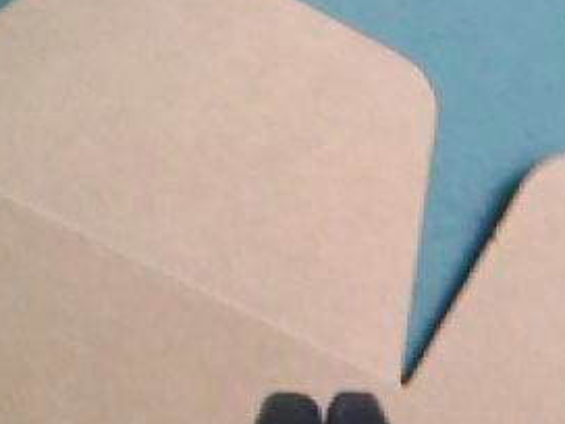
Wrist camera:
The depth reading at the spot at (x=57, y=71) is 12.6 inches.
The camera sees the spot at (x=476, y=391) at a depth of 13.2 inches.
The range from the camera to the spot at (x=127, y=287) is 12.6 inches.
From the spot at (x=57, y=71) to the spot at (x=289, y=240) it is 3.5 inches.
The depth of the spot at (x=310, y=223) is 13.0 inches.
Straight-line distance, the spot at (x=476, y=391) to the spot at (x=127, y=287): 4.6 inches.
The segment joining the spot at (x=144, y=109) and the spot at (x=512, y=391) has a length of 5.9 inches.
